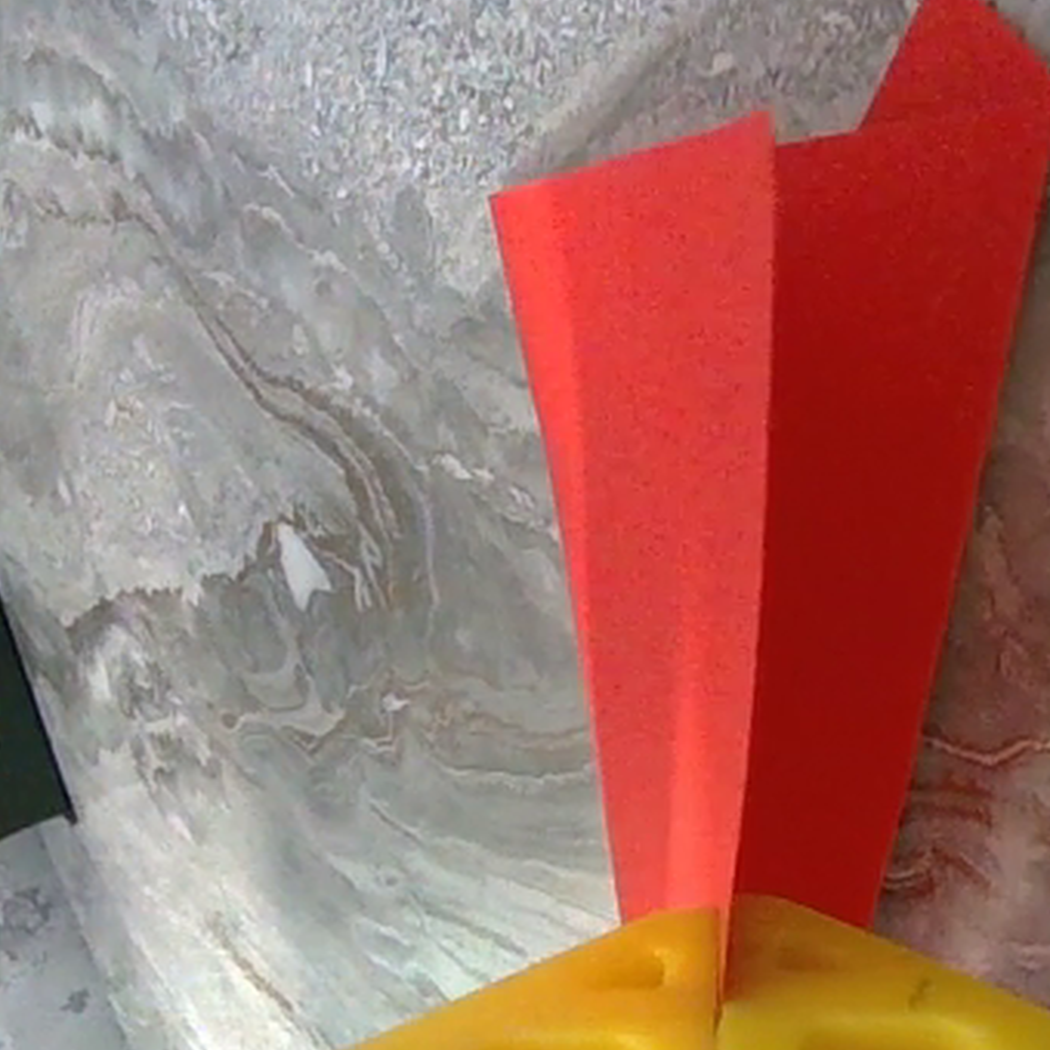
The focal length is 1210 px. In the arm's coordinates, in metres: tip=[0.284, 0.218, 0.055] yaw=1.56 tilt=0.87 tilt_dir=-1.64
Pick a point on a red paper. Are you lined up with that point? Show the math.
Red paper: at (767, 328)
Spot straight below the gripper: (1027, 763)
Error right in the picture ≈ -0.019 m
Error up in the picture ≈ 0.043 m
Picture right, in the arm's axes = (cos(yaw), sin(yaw)) = (cos(1.56), sin(1.56)) = (0.011, 1.000)
Picture up, in the arm's axes = (-sin(yaw), cos(yaw)) = (-1.000, 0.011)
Move = error right × picture right + error up × picture up = -0.019 × (0.011, 1.000) + 0.043 × (-1.000, 0.011) = (-0.043, -0.019) m
Goal = tip + move = (0.284, 0.218) + (-0.043, -0.019) = (0.241, 0.199) m
Length of the move = √((-0.043)² + (-0.019)²) = 0.047 m
Lined up (within 0.02 m)? 0.047 ≥ 0.02, so no
